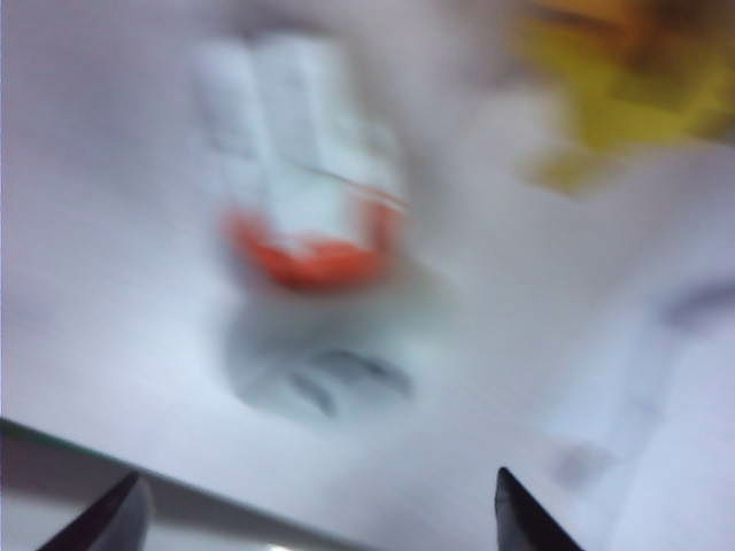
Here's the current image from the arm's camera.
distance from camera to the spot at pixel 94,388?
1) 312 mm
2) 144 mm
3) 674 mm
2
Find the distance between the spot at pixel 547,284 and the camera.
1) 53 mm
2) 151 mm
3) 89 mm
2
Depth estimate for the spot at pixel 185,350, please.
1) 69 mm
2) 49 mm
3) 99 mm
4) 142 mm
4
